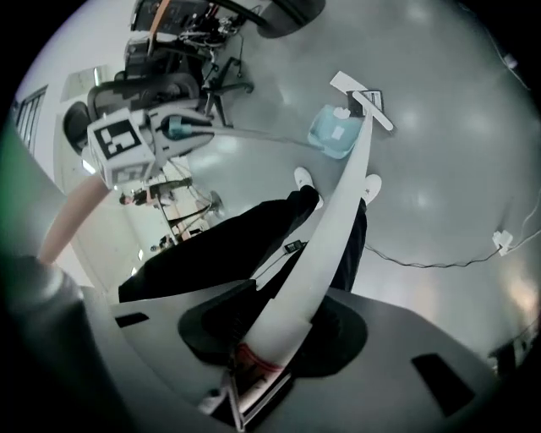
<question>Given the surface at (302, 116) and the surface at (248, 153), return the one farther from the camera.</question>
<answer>For the surface at (302, 116) versus the surface at (248, 153), the deeper object is the surface at (248, 153).</answer>
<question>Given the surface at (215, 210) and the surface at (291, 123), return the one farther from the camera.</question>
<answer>For the surface at (215, 210) versus the surface at (291, 123), the deeper object is the surface at (215, 210).</answer>
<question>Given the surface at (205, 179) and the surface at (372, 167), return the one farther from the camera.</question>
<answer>For the surface at (205, 179) versus the surface at (372, 167), the deeper object is the surface at (205, 179).</answer>
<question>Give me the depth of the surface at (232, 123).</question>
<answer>The range from the camera to the surface at (232, 123) is 106.0 centimeters.</answer>
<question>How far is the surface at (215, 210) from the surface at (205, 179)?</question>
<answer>The real-world distance between the surface at (215, 210) and the surface at (205, 179) is approximately 53.3 centimeters.</answer>
